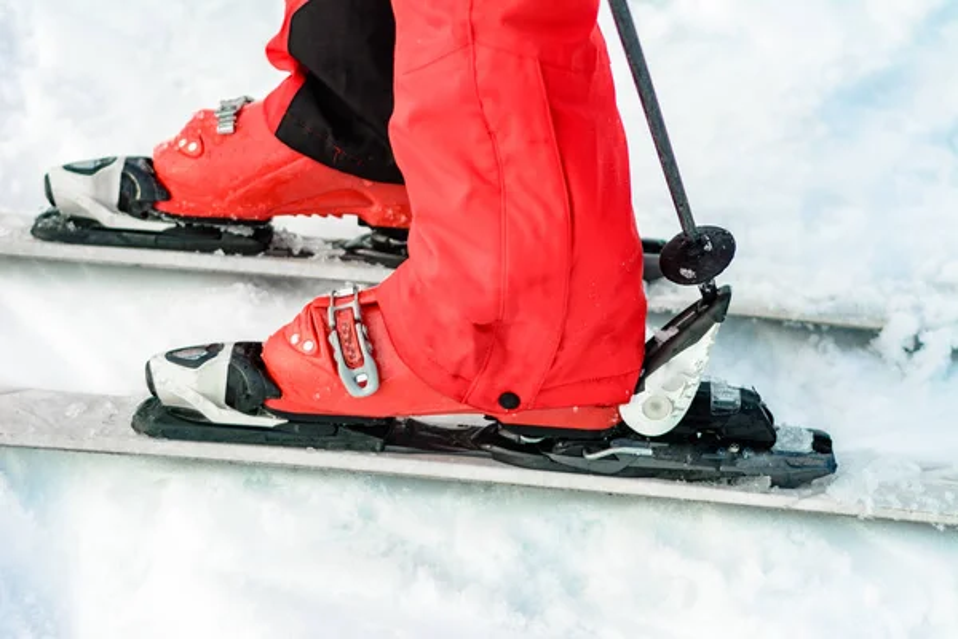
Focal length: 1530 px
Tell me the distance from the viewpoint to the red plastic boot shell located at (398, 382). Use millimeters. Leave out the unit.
1121
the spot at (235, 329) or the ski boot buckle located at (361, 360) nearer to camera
ski boot buckle located at (361, 360)
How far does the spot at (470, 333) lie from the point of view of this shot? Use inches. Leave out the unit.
41.2
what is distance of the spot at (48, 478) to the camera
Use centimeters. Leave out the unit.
117.3
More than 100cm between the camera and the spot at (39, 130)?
yes
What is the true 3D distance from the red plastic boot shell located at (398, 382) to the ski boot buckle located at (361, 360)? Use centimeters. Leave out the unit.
3.1
